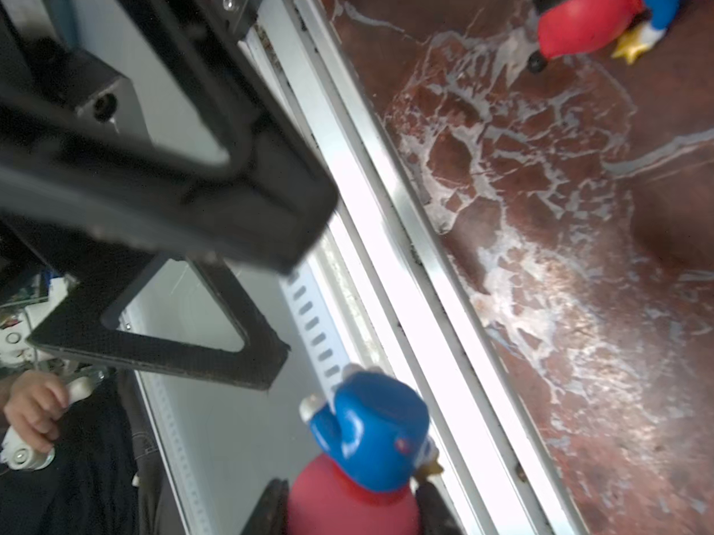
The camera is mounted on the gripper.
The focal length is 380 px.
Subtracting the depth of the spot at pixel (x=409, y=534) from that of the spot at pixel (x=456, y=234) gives 11.0 centimeters.
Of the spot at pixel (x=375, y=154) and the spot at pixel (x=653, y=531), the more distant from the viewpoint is the spot at pixel (x=375, y=154).
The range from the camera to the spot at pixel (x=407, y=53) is 18.7 centimeters.
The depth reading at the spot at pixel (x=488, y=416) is 18.9 centimeters.
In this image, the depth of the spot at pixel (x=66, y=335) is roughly 11.9 centimeters.
